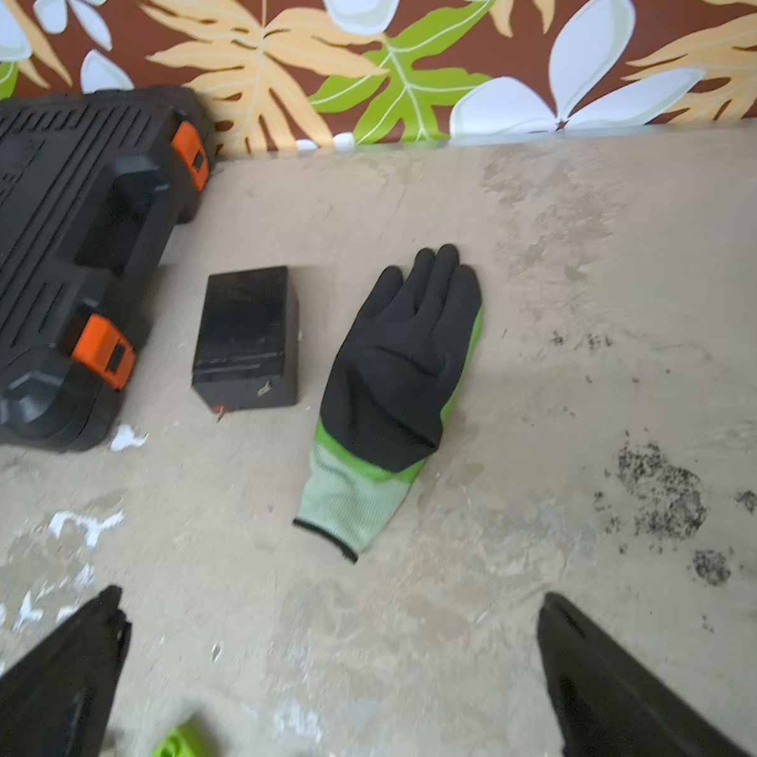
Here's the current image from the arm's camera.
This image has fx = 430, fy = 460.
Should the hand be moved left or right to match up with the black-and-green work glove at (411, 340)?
In the photo, the black-and-green work glove is found to the right of the gripper.
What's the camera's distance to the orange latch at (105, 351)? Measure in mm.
From the viewpoint of this photo, the orange latch at (105, 351) is 331 millimeters away.
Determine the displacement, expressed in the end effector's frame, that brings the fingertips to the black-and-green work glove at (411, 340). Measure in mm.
The hand-frame displacement from the fingertips to the black-and-green work glove at (411, 340) is 66 millimeters right, 35 millimeters down and 242 millimeters forward.
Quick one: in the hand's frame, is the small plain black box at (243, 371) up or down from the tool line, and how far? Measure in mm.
The gripper's vertical error to the small plain black box at (243, 371), expressed in its own frame, is 45 millimeters down.
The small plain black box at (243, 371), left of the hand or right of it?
With respect to the fingers, the small plain black box at (243, 371) is located on the left.
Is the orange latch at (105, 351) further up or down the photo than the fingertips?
In the photo, the orange latch at (105, 351) appears further up.
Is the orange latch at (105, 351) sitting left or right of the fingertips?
Relative to my fingers, the orange latch at (105, 351) is on my left.
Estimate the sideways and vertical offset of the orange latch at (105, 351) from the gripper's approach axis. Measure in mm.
The alignment correction needed for the orange latch at (105, 351) in the tool frame is 171 millimeters left and 43 millimeters down.
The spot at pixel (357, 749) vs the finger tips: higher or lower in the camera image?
In the camera image, the spot at pixel (357, 749) appears lower than the finger tips.
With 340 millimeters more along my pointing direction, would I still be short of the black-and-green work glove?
No.
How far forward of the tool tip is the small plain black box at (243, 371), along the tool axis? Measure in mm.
Moving straight along its axis, the tool tip reaches the level of the small plain black box at (243, 371) after 211 millimeters.
